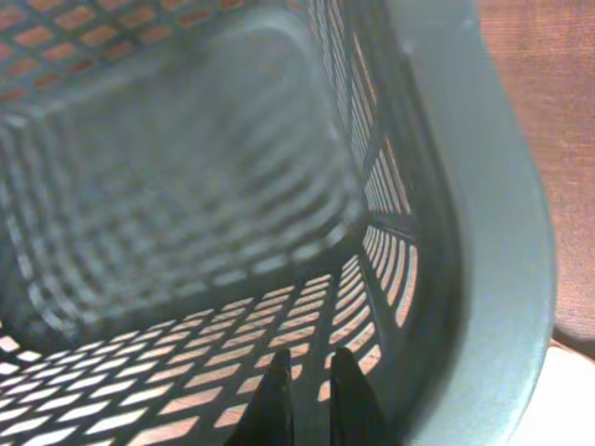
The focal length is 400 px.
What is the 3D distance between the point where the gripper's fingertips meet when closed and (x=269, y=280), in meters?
0.257

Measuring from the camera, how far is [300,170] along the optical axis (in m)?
0.341

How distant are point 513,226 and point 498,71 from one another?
1.025ft

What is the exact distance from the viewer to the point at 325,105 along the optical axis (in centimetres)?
33.4

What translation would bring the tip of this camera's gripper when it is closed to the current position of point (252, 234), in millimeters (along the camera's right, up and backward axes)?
(-43, 24, -257)

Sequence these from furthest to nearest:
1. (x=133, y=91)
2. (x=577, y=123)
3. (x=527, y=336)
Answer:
(x=133, y=91), (x=577, y=123), (x=527, y=336)

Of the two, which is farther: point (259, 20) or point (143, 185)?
point (143, 185)

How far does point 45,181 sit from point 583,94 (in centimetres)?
48.5

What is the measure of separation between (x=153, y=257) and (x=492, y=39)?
0.353 m

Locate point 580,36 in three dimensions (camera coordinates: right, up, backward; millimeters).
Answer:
(234, 154, -317)

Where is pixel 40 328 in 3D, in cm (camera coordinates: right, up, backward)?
(-24.5, -10.1, -39.5)

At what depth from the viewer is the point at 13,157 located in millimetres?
396

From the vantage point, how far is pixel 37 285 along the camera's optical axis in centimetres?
39.6

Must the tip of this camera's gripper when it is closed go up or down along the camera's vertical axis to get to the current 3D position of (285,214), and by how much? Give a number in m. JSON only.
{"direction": "up", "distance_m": 0.041}

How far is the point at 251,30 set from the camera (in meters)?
0.344

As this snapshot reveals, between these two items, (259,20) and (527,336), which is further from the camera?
(259,20)

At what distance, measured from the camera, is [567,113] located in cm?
32.0

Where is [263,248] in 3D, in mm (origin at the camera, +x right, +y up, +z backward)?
(-29, -22, -350)

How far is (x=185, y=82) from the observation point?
360 mm

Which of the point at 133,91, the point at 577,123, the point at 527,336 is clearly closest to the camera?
the point at 527,336

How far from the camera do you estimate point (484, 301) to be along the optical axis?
0.080 meters

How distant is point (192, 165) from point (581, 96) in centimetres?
33.5

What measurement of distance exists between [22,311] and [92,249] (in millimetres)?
94

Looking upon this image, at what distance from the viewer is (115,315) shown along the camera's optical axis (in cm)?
38.0

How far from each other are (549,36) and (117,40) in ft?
1.179

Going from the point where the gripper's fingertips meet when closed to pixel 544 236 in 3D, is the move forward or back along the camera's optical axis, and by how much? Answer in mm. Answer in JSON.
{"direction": "back", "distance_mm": 18}
